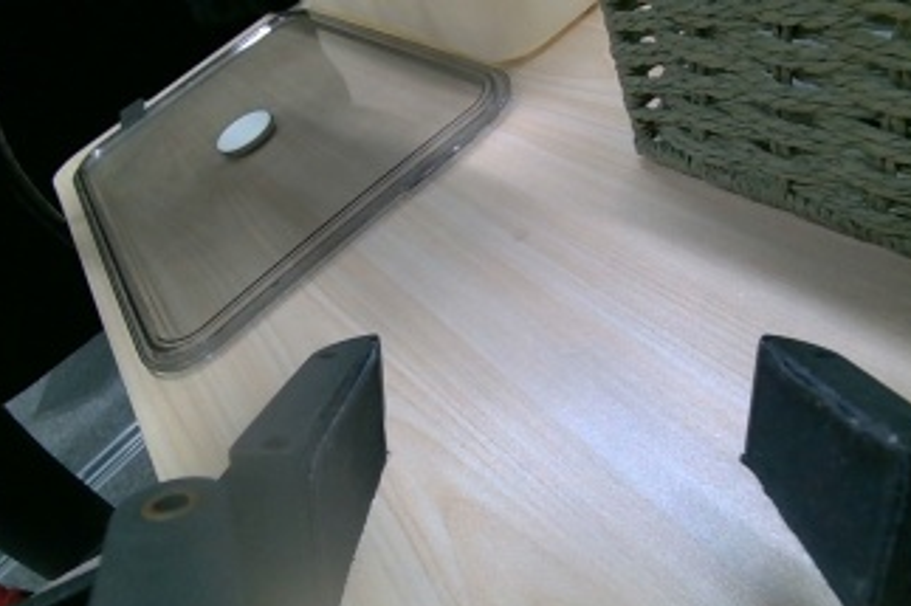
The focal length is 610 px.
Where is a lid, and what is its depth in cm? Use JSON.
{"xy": [260, 162], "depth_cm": 33.1}
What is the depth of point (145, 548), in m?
0.060
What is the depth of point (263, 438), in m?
0.072
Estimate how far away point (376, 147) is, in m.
0.293
